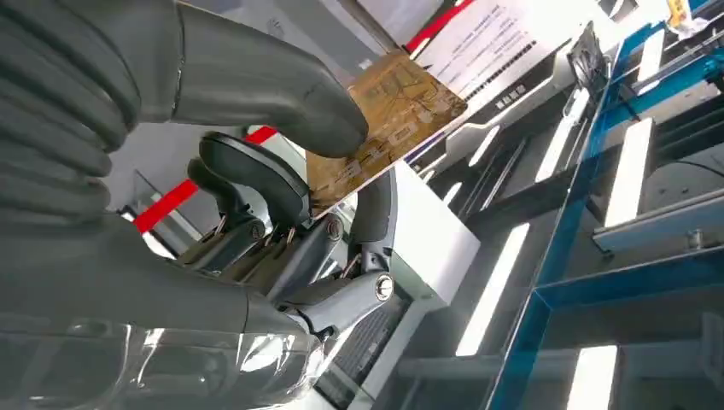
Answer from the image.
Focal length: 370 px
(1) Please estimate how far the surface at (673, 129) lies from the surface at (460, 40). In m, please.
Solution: around 3.99 m
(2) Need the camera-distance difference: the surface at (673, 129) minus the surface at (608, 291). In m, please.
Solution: around 0.75 m
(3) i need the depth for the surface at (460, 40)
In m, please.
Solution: around 6.09 m
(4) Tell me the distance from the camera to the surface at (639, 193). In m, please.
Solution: around 2.41 m
